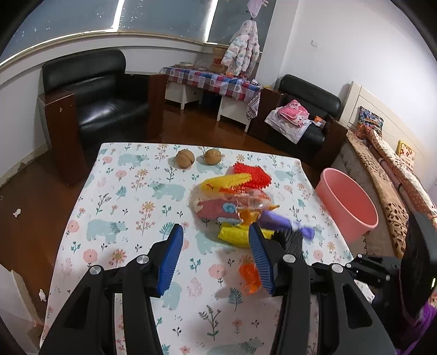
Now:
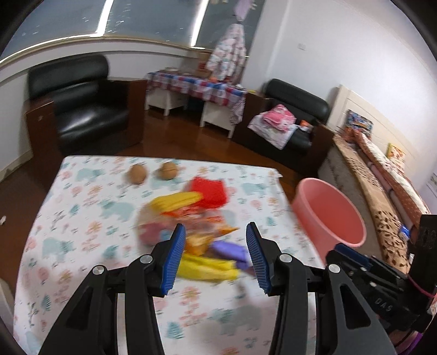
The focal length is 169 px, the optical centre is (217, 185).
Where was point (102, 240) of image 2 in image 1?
[156, 219]
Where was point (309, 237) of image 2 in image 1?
[332, 217]
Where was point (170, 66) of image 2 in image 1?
[184, 61]
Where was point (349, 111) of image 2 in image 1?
[361, 108]
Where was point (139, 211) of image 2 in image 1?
[190, 192]
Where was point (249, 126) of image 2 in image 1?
[266, 120]
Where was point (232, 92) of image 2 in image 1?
[248, 87]
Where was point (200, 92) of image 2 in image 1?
[217, 87]
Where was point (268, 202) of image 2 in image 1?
[298, 187]
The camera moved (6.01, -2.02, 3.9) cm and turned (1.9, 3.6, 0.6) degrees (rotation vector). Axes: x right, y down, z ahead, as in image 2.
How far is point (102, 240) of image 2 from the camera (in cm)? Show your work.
Same point in image 1: (156, 219)
Lens distortion: too large to triangulate
Estimated depth ≈ 18.8 cm
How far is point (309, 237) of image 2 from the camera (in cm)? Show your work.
Same point in image 1: (332, 217)
Lens distortion: too large to triangulate
Estimated depth ≈ 28.5 cm
